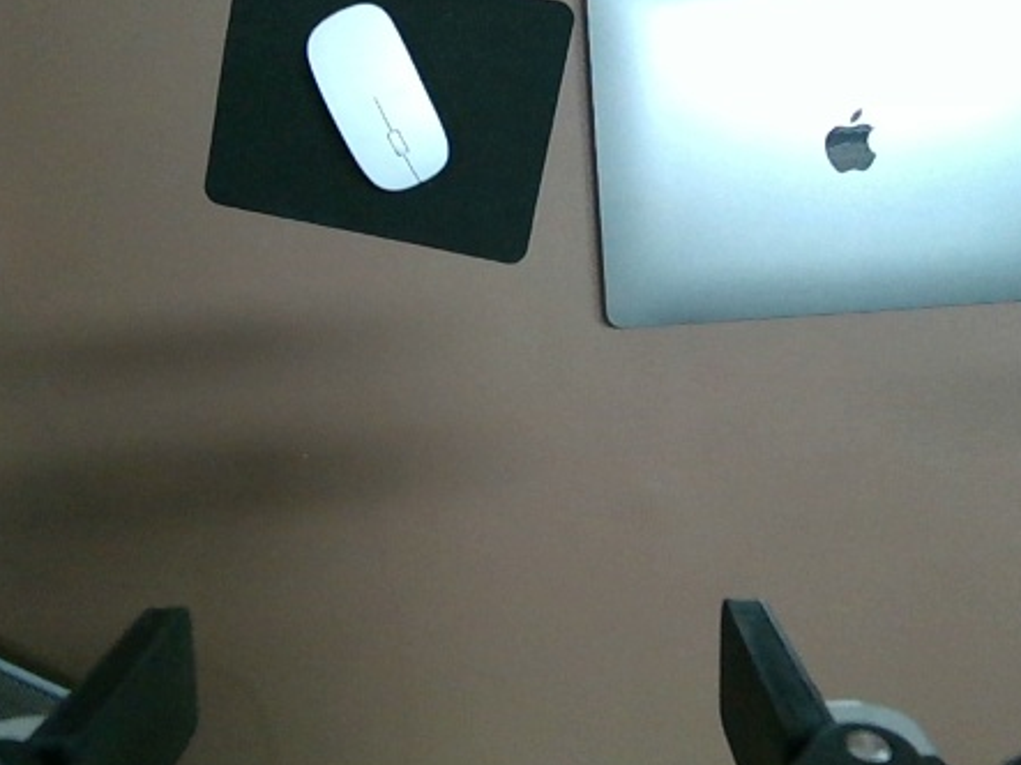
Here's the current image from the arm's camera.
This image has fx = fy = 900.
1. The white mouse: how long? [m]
~0.111 m
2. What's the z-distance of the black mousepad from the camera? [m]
~0.539 m
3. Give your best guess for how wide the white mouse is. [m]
~0.054 m
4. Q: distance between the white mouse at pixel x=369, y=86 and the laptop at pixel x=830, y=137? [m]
~0.276 m
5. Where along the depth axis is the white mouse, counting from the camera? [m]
~0.523 m
